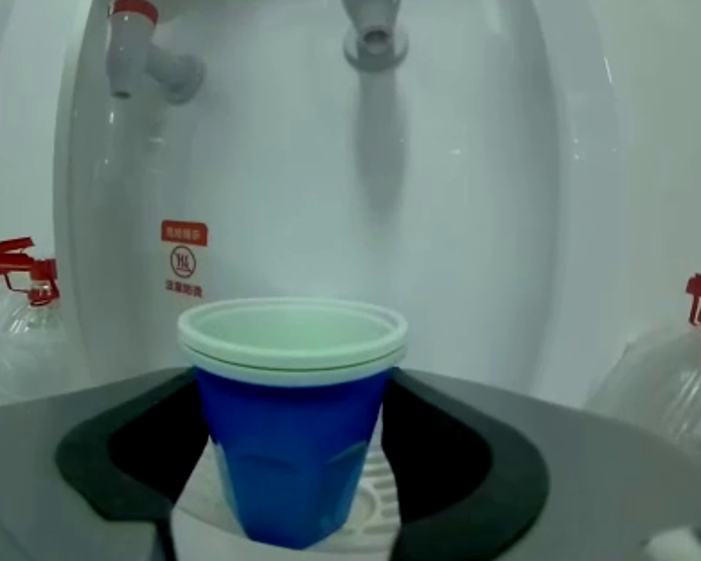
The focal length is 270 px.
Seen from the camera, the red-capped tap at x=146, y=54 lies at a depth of 7.5 cm.
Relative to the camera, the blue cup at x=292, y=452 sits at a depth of 7.4 cm.
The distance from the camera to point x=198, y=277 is 13.9 cm.
